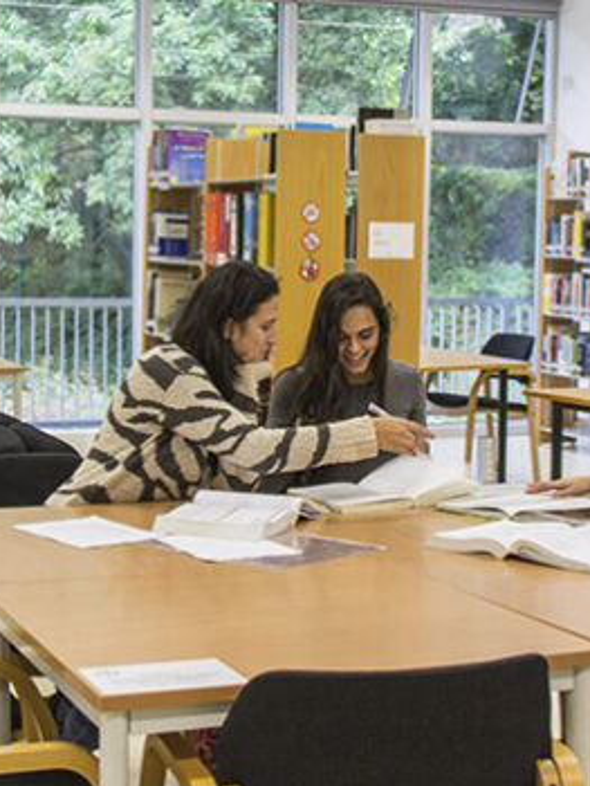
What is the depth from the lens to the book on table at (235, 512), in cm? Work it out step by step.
Edge pixels: (158, 516), (296, 524)
Physical size parallel to the image plane ≈ 28.6 cm
Size in pixels = √((296 - 158)² + (524 - 516)²) = 138 px
Focal length ≈ 1660 px
Distance = focal length · physical size / size in pixels = 1660 · 28.6 / 138 = 344.0 cm
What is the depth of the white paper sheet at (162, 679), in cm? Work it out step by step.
Edge pixels: (86, 683), (237, 671)
Physical size parallel to the image plane ≈ 20.5 cm
Size in pixels = √((237 - 86)² + (683 - 671)²) = 151 px
Distance = focal length · physical size / size in pixels = 1660 · 20.5 / 151 = 225.4 cm
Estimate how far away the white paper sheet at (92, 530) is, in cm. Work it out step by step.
Edge pixels: (21, 532), (151, 532)
Physical size parallel to the image plane ≈ 26.9 cm
Size in pixels = 151 - 21 = 130 px
Distance = focal length · physical size / size in pixels = 1660 · 26.9 / 130 = 343.5 cm
